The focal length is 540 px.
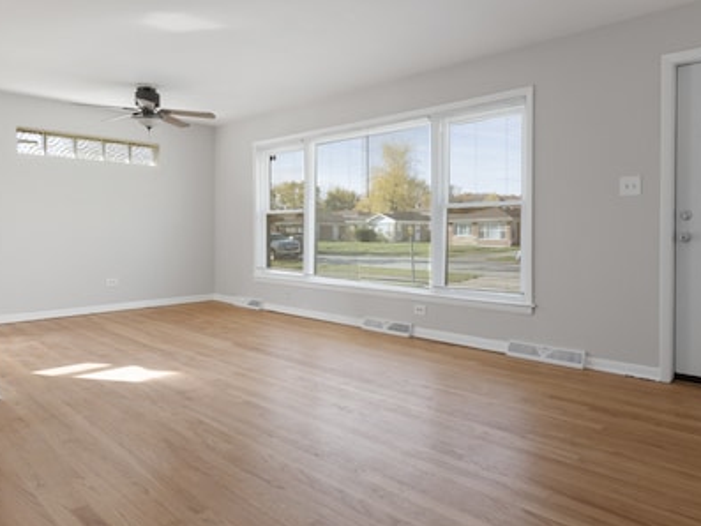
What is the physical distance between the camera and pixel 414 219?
5465 mm

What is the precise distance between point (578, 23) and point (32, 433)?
4349 millimetres

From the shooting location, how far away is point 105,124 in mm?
6944

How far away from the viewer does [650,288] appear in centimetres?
368

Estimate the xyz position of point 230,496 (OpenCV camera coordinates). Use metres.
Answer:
(-0.47, 0.93, 2.20)

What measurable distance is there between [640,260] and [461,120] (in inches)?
81.2

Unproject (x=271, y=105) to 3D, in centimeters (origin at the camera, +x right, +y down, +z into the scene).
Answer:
(-96, -194, 659)

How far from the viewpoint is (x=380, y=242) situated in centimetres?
585

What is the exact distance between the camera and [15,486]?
7.72 ft

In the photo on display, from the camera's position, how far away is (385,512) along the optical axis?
204 cm

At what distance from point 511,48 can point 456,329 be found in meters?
2.51

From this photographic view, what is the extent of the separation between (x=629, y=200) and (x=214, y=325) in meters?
4.36

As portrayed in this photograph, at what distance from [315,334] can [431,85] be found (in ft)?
8.93

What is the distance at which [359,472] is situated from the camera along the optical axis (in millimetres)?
2390

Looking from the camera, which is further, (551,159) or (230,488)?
(551,159)

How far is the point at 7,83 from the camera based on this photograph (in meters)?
5.84

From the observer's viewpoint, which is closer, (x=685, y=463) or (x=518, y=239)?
(x=685, y=463)

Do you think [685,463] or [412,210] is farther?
[412,210]

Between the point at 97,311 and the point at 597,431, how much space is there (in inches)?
244

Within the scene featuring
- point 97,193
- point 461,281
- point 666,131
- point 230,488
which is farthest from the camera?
point 97,193

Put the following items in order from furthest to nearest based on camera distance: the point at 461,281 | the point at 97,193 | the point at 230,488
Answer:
the point at 97,193
the point at 461,281
the point at 230,488

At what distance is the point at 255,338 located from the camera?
538 centimetres

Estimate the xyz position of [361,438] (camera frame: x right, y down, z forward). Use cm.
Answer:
(6, 90, 278)
